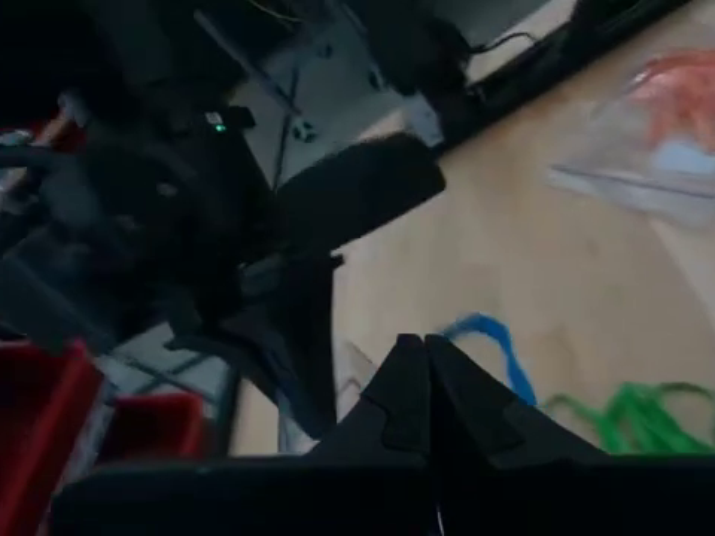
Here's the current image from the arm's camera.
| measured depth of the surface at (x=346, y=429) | 6.5 cm. |
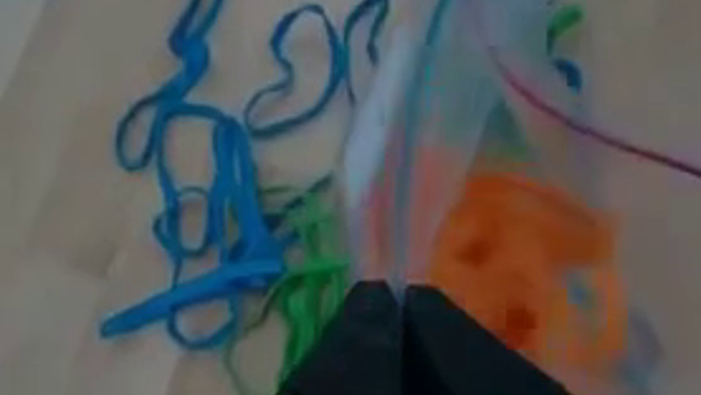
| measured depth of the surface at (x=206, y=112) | 38.5 cm. |
